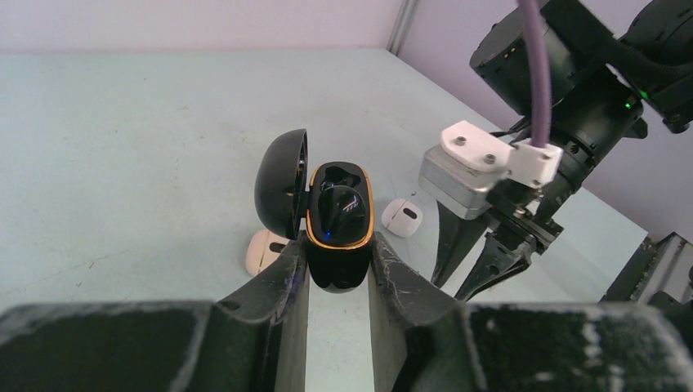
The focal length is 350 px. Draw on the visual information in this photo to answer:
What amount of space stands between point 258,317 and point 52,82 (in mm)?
570

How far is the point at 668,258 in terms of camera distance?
1.811ft

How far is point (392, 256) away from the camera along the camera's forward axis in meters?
0.114

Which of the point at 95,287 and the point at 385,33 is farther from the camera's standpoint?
the point at 385,33

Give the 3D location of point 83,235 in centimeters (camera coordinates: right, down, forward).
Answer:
(-24.1, 3.5, 31.6)

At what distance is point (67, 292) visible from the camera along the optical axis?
10.93 inches

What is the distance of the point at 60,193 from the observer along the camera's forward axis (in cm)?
34.1

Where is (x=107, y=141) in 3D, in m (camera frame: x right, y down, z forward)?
(-0.284, -0.065, 0.409)

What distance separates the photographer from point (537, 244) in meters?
0.249

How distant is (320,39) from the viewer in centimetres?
79.5

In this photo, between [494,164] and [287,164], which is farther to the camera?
[494,164]

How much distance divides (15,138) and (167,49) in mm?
307

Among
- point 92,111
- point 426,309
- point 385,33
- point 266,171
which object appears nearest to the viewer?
point 426,309

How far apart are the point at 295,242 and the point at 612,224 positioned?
2.142ft

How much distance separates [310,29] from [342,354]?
0.684 m

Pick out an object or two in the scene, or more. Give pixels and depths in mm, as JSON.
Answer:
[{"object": "lid", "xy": [282, 192], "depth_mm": 107}]

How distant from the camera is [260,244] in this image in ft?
1.094

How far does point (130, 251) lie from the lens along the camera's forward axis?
318 mm
